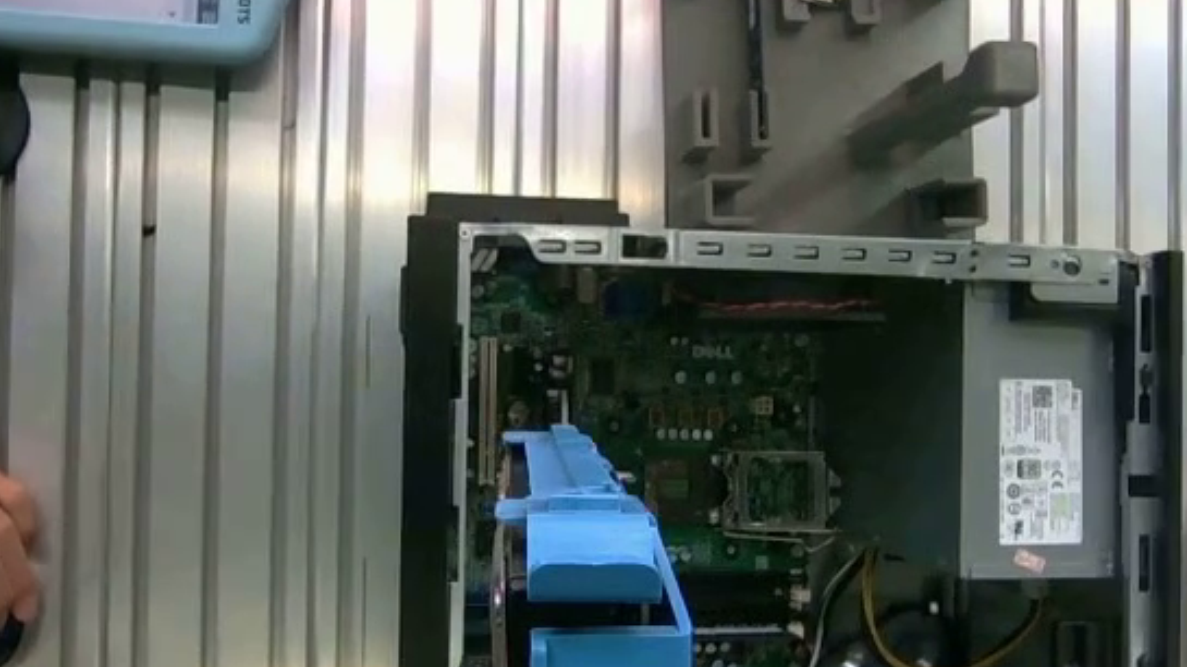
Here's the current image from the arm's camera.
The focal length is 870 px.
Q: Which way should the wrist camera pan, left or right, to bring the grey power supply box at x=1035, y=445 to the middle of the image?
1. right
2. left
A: 1
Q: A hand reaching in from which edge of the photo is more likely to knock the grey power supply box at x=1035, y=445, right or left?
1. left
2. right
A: 2
